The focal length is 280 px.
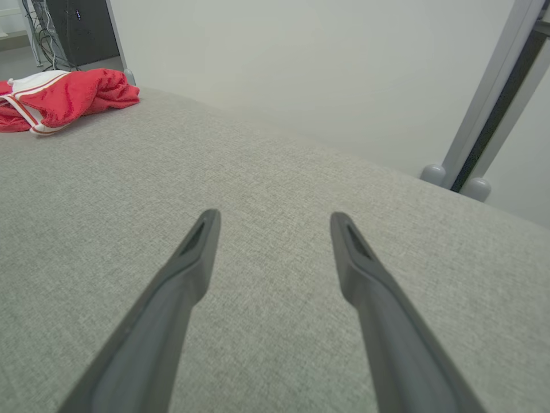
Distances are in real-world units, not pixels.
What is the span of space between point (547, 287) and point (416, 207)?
0.099 metres

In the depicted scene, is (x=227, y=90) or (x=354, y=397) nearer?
(x=354, y=397)

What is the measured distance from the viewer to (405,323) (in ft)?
0.214

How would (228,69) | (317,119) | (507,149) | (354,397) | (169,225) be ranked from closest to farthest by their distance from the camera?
(354,397)
(169,225)
(507,149)
(317,119)
(228,69)

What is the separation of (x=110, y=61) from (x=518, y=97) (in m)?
2.016

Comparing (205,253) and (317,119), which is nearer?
(205,253)

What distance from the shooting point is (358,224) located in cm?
20.9

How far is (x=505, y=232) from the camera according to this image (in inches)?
8.63

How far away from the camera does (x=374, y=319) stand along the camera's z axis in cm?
7.0

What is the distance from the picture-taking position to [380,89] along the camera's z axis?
0.501 metres

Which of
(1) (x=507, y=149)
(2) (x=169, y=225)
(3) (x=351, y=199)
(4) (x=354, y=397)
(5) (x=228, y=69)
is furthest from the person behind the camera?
(5) (x=228, y=69)

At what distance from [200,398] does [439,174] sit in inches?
20.77

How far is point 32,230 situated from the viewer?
0.193m

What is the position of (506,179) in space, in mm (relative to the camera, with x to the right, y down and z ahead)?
(392, -46, 461)

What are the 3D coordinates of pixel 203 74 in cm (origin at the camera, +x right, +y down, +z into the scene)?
(-19.1, -35.1, 73.6)

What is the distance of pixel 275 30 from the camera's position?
21.99 inches

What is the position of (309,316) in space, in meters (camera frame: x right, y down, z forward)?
(0.019, 0.059, 0.150)

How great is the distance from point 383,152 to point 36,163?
540mm

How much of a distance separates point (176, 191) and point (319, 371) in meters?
0.167

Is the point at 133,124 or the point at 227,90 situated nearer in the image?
the point at 133,124

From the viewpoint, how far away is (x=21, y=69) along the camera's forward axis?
165.1cm

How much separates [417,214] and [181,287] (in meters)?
0.208

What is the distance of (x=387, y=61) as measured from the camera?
0.471m
